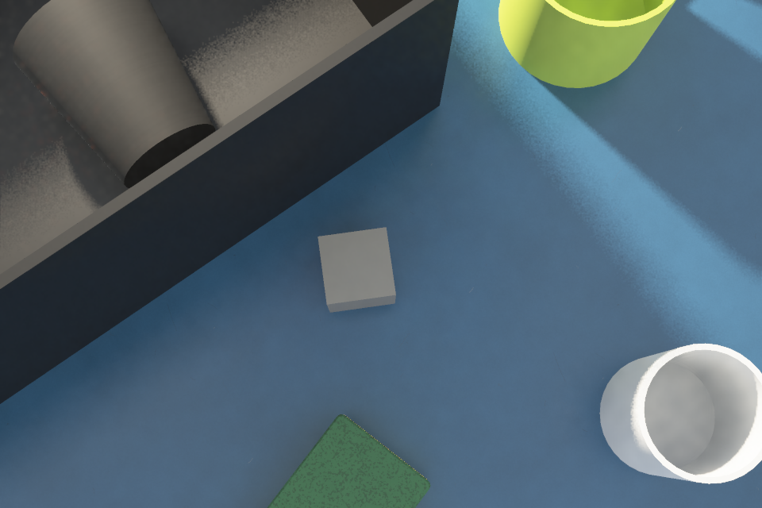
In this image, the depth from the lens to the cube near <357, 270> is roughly 549 mm.
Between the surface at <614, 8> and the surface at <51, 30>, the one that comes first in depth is the surface at <51, 30>.
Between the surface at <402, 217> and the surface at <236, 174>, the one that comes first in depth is the surface at <236, 174>.
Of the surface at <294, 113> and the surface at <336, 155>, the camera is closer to the surface at <294, 113>.
